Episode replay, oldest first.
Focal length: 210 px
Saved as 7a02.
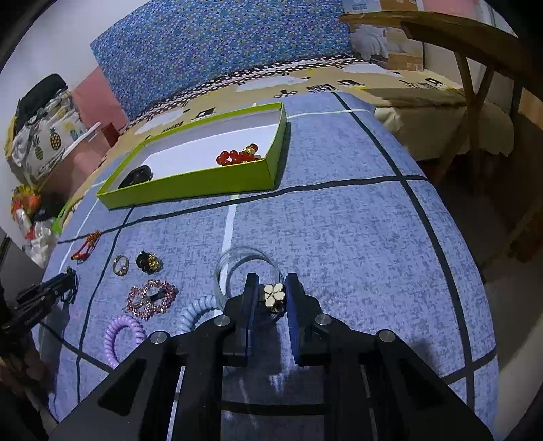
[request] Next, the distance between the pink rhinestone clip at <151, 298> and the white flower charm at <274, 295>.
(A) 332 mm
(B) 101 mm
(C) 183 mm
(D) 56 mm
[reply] (B) 101 mm
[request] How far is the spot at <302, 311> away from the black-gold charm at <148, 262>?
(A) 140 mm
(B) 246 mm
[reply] (A) 140 mm
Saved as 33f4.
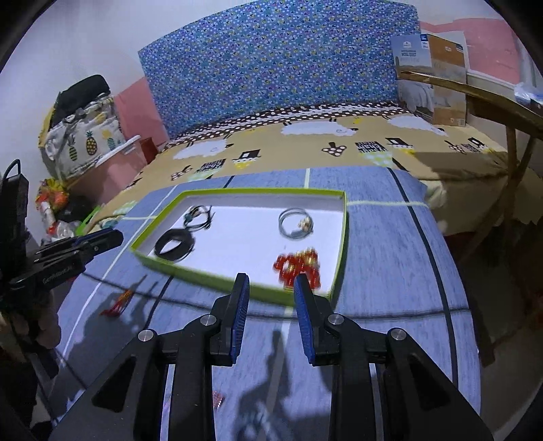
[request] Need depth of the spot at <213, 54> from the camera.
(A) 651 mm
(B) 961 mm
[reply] (B) 961 mm
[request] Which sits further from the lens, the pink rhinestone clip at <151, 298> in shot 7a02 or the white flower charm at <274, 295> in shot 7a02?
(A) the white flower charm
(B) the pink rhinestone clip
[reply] (B) the pink rhinestone clip
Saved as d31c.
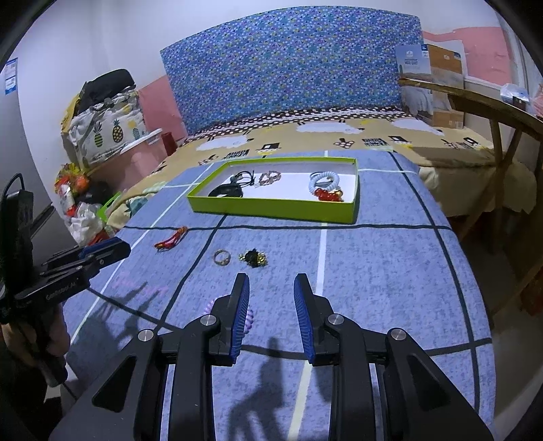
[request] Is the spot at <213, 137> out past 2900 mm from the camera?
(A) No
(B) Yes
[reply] (A) No
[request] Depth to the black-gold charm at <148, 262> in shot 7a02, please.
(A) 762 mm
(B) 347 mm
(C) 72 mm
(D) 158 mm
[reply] (D) 158 mm
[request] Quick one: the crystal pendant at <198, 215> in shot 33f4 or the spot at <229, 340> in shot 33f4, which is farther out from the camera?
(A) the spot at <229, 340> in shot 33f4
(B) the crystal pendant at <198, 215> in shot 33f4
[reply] (B) the crystal pendant at <198, 215> in shot 33f4
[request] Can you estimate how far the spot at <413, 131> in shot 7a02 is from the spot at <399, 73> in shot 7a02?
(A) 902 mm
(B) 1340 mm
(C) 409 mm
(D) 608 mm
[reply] (D) 608 mm
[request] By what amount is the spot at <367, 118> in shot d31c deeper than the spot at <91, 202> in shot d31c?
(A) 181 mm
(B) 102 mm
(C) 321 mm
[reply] (A) 181 mm
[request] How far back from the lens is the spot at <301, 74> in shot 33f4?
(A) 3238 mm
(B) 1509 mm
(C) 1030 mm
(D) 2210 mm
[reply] (C) 1030 mm
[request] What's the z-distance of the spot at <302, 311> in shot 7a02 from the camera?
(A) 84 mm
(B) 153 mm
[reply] (A) 84 mm
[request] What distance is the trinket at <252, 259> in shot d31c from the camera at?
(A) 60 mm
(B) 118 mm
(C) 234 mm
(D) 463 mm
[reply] (C) 234 mm
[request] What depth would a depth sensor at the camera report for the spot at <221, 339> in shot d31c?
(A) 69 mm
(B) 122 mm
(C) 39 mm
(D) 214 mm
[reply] (A) 69 mm
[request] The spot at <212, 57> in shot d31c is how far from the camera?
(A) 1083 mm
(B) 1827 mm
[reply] (A) 1083 mm
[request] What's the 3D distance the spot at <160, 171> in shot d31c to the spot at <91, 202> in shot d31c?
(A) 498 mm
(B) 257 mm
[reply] (A) 498 mm
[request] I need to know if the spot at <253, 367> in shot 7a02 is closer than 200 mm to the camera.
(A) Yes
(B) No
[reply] (A) Yes
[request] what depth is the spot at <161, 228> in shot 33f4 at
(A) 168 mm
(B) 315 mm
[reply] (B) 315 mm
